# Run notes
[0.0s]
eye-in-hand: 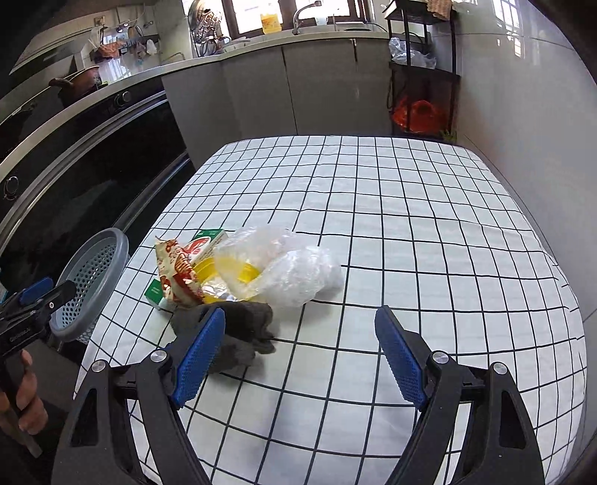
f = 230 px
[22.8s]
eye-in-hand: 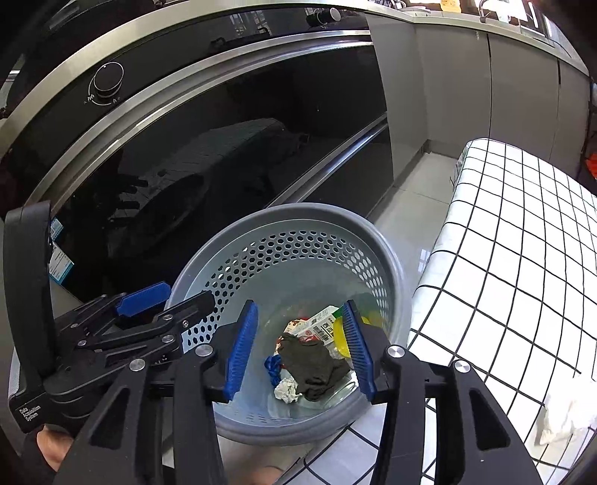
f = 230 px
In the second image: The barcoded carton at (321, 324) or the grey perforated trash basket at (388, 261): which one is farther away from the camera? barcoded carton
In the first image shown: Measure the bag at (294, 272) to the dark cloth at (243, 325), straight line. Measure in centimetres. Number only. 6.2
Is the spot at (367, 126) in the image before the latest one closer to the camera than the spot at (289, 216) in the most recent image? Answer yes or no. No.
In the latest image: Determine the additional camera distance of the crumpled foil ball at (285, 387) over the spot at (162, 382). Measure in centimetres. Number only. 28.5
